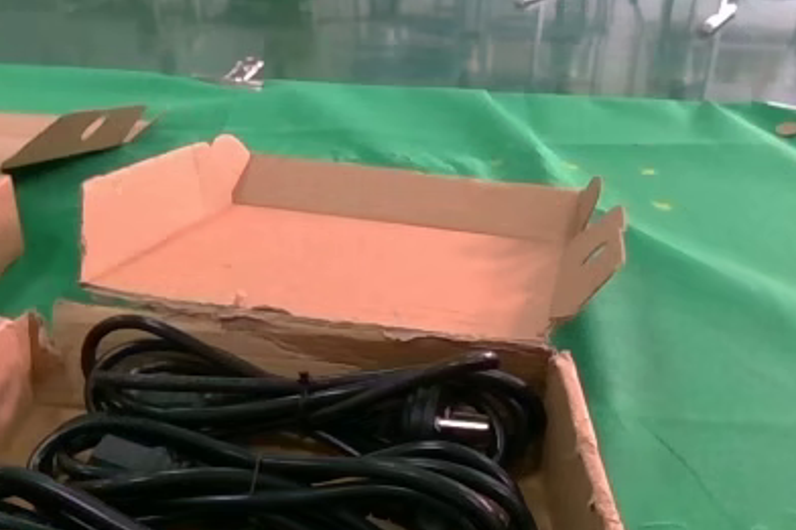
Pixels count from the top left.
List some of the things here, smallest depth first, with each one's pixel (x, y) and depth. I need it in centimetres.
- black power cable: [130, 364]; 35.3 cm
- metal clamp: [248, 72]; 76.3 cm

